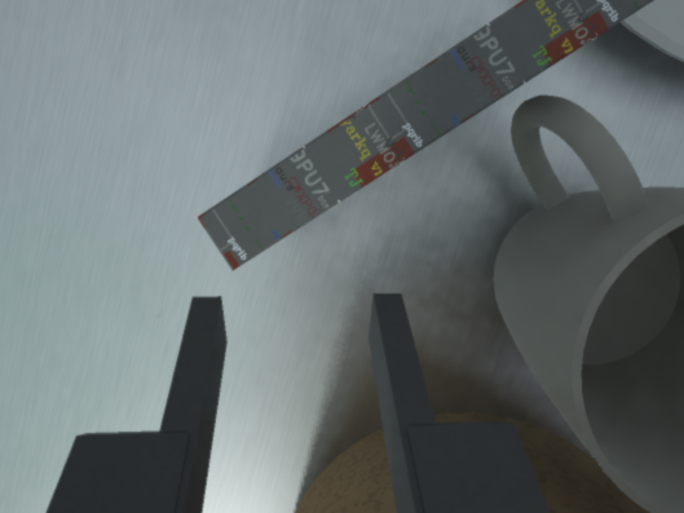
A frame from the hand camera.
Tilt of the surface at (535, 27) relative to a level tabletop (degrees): 0
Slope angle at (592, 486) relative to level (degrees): 82
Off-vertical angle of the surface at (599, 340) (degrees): 90
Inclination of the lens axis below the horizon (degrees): 78
